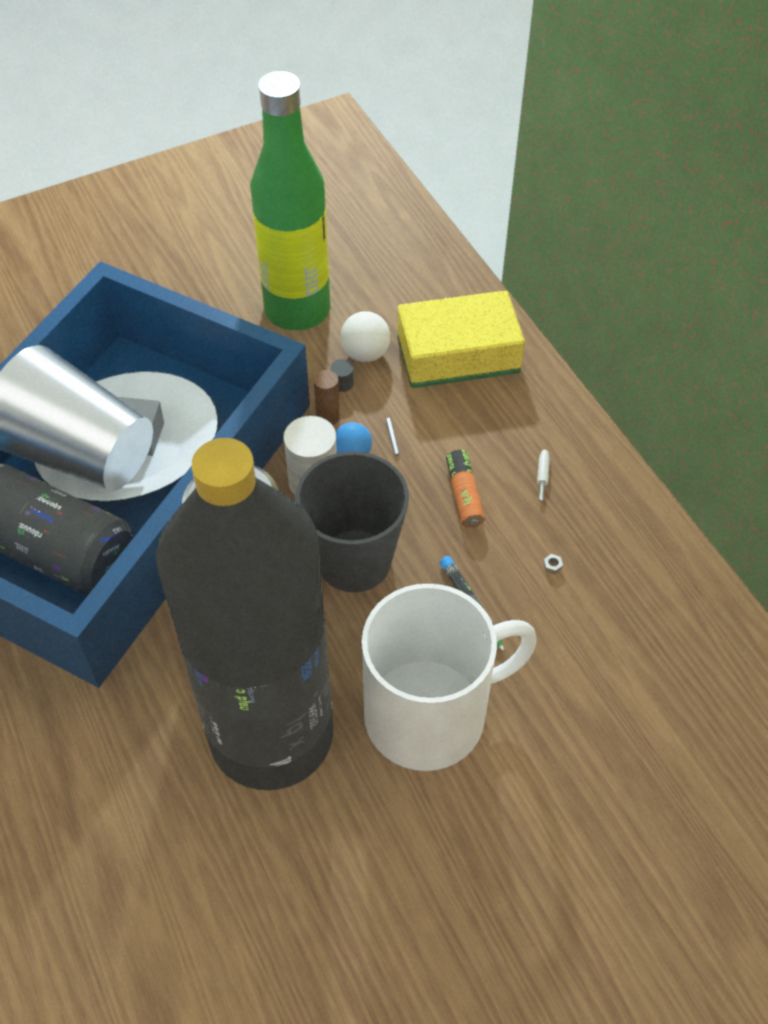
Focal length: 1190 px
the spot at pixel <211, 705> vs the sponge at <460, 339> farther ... sponge at <460, 339>
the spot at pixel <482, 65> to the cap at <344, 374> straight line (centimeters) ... 197.1
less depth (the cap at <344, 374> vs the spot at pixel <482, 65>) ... cap at <344, 374>
